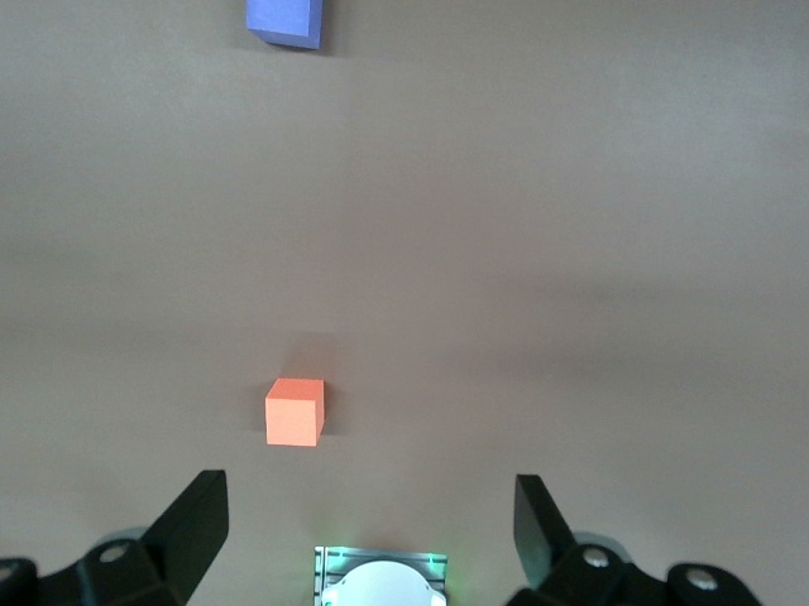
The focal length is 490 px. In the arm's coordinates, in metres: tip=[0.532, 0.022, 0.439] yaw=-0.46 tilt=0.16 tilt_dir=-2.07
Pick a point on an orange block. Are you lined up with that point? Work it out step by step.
Orange block: pixel (293, 403)
Where the gripper would land: (396, 255)
Error right in the image ≈ -0.125 m
Error up in the image ≈ -0.168 m
Image right, in the arm's axes = (cos(yaw), sin(yaw)) = (cos(-0.46), sin(-0.46)) = (0.896, -0.444)
Image up, in the arm's axes = (-sin(yaw), cos(yaw)) = (0.444, 0.896)
Move = error right * image right + error up * image up = -0.125 * (0.896, -0.444) + (-0.168) * (0.444, 0.896) = (-0.187, -0.095) m
New position = tip + move = (0.532, 0.022) + (-0.187, -0.095) = (0.345, -0.073) m
Length of the move = sqrt((-0.187)^2 + (-0.095)^2) = 0.210 m
Lined up (within 0.02 m)? 0.210 >= 0.02, so no
